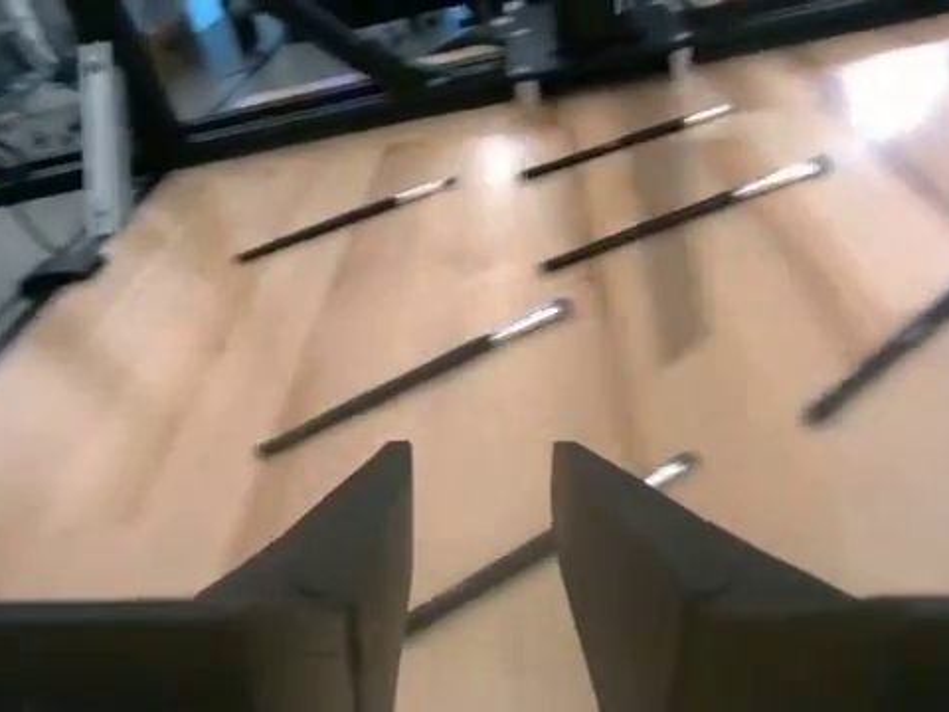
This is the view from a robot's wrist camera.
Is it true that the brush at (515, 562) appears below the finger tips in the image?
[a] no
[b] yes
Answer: b
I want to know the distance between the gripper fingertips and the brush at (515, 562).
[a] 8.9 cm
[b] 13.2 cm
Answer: a
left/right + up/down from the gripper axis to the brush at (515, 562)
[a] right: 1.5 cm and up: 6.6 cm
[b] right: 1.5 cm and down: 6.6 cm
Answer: b
